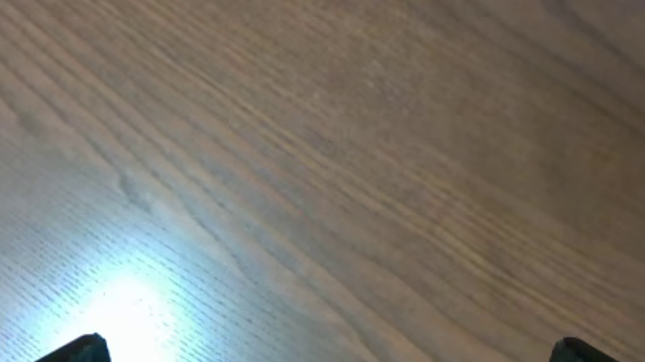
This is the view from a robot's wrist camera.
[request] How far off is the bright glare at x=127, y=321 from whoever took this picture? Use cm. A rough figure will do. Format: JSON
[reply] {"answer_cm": 31}
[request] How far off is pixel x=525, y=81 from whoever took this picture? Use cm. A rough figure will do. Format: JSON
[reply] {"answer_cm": 29}
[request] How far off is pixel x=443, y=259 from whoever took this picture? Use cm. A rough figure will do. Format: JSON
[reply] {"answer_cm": 29}
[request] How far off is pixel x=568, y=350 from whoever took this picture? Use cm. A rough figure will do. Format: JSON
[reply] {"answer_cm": 9}
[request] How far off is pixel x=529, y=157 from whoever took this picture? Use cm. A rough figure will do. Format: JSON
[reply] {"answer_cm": 29}
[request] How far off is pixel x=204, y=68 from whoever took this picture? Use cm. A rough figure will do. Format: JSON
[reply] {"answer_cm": 32}
